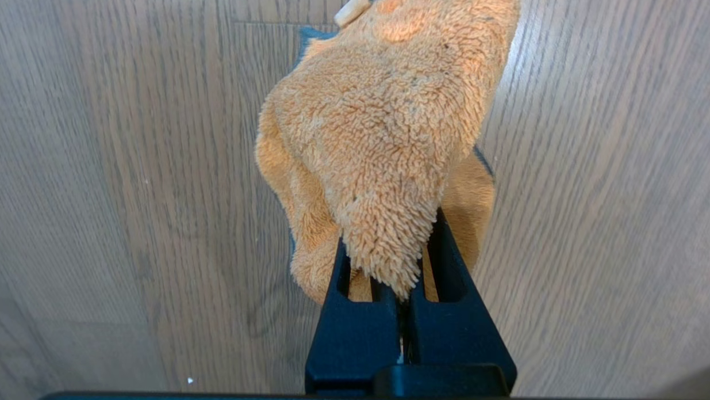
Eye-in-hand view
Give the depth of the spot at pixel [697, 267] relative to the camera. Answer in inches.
13.2 inches.
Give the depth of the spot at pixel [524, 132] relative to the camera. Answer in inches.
11.3 inches.
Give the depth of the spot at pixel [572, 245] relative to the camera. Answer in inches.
12.9 inches.
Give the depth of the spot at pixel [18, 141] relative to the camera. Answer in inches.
12.2 inches.
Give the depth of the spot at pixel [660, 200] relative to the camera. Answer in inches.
12.1 inches.
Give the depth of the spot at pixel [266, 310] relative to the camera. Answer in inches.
14.7 inches.
